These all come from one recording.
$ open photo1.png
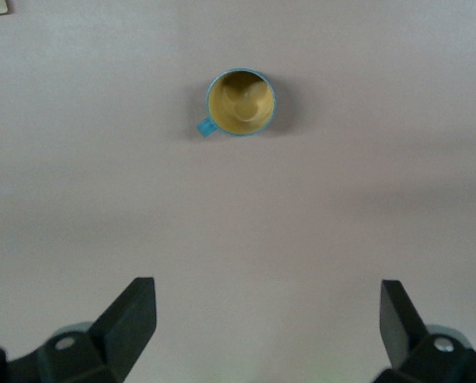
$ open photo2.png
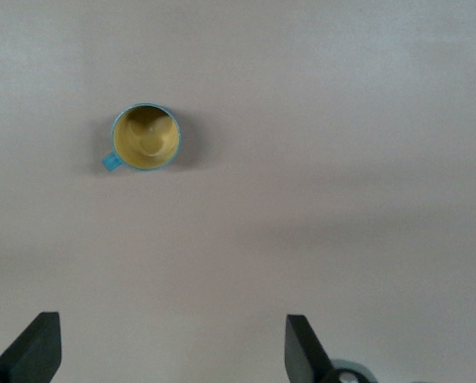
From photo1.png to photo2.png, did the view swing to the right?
yes
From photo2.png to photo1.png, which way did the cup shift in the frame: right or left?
right
